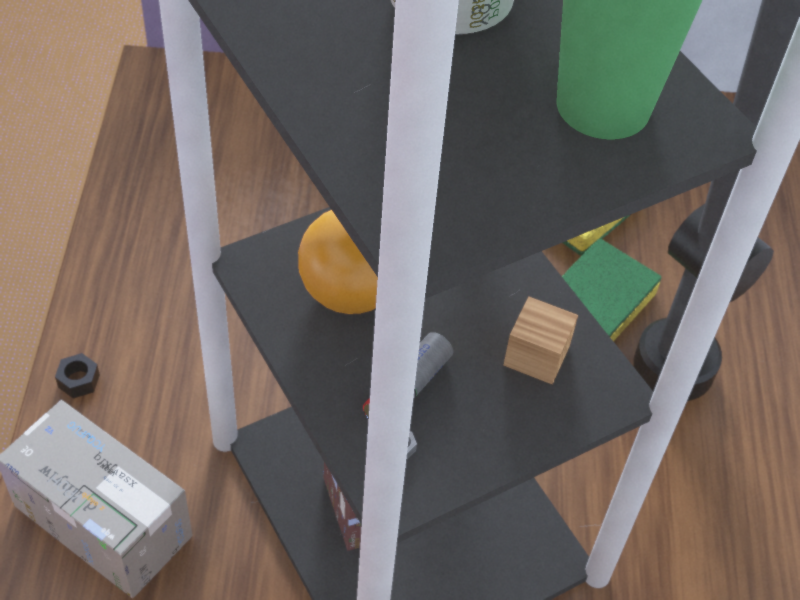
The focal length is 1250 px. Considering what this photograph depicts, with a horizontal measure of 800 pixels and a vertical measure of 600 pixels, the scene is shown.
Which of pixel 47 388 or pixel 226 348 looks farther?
pixel 47 388

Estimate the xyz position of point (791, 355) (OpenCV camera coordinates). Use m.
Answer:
(0.360, 0.051, 1.147)

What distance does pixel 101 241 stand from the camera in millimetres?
1185

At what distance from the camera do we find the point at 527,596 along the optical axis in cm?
97.6

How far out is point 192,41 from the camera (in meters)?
0.703

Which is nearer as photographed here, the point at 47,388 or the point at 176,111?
the point at 176,111

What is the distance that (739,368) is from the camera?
1.135 metres

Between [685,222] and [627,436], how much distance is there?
0.206 metres

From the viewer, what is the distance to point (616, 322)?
1.126 metres

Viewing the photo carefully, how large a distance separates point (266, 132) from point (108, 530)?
50.8 cm

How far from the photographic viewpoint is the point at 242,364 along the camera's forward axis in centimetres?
110.8

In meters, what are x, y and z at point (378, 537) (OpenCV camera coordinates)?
(-0.012, 0.134, 0.703)

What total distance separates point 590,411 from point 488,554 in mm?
243

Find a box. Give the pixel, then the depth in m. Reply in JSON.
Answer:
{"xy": [96, 497], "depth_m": 0.935}

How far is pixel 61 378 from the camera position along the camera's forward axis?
3.504 ft

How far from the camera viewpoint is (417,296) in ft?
1.745

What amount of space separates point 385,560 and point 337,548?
0.272 meters

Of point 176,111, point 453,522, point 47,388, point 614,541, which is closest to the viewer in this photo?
point 176,111
